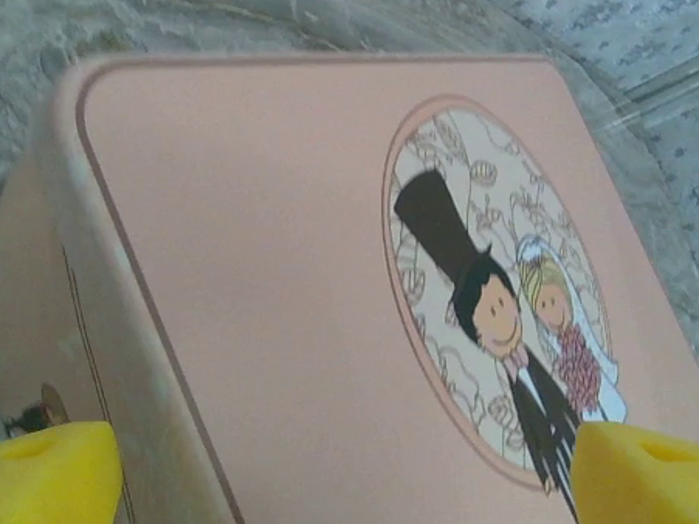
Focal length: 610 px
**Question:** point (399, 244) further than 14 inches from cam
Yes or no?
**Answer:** no

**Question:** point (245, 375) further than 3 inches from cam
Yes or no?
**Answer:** yes

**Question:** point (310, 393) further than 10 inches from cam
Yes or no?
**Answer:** no

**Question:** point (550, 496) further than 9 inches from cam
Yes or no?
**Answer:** no

